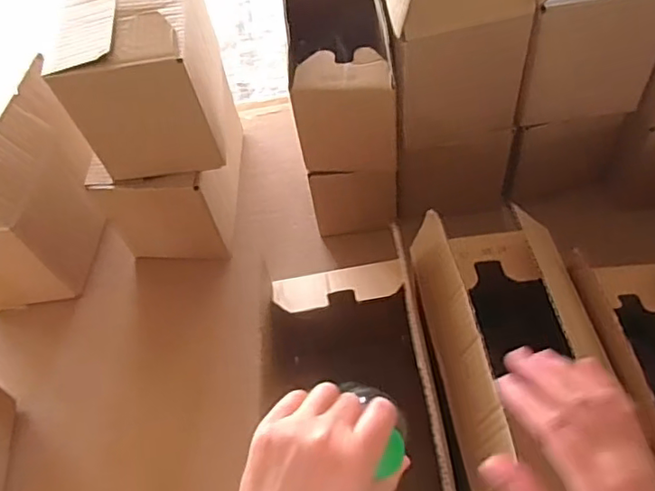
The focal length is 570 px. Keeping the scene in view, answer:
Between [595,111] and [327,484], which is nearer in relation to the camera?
[327,484]

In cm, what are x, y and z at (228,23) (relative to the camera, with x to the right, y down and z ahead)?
(-45.0, -100.5, 248.6)

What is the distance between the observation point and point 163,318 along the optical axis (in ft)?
2.419

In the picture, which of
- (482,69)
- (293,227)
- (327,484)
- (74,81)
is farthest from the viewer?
(293,227)

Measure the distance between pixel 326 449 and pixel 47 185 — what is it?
53.0cm

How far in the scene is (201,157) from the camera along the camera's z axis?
2.020ft

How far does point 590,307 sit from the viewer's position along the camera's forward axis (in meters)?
0.489

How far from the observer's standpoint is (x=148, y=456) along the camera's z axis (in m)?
0.662

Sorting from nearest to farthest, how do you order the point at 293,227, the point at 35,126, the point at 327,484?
the point at 327,484 → the point at 35,126 → the point at 293,227

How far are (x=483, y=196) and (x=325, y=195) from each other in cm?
20.5

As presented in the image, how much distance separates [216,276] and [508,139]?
0.401m

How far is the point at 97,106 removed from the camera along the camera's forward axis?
21.74 inches

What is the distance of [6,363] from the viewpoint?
2.424 ft

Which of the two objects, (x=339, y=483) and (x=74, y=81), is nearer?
(x=339, y=483)

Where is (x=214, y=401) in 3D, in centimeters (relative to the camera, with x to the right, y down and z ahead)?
(-12.8, 17.3, 67.8)

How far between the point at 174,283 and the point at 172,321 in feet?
0.168

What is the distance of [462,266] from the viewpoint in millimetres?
529

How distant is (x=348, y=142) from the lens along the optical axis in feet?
2.017

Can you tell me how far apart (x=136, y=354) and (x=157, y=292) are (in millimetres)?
80

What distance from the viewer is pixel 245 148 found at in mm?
875

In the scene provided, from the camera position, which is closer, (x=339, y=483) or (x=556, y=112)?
(x=339, y=483)

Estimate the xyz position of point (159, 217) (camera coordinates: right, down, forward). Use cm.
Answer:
(-20.8, -3.7, 71.3)

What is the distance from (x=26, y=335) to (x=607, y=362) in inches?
27.33
